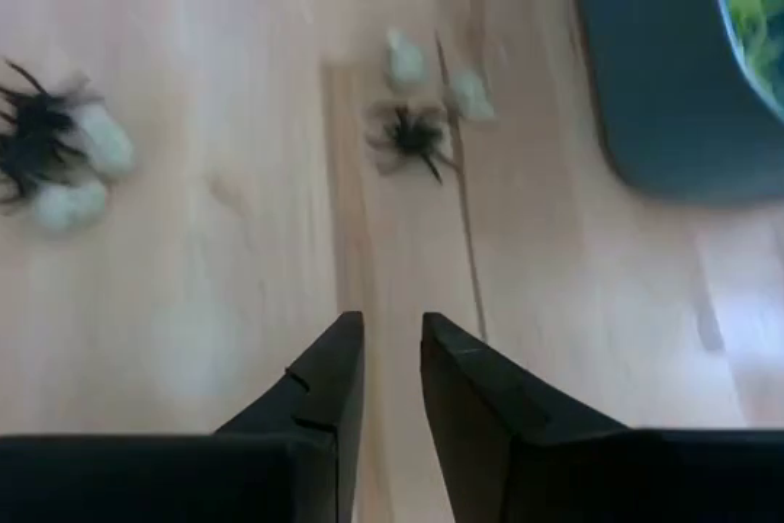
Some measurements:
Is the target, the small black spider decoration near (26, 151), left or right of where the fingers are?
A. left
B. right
A
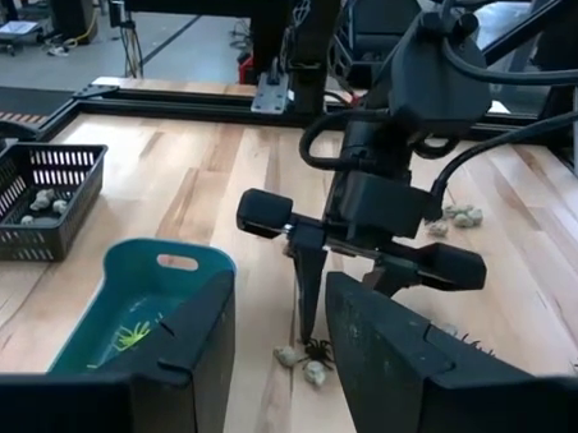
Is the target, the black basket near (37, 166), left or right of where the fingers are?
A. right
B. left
B
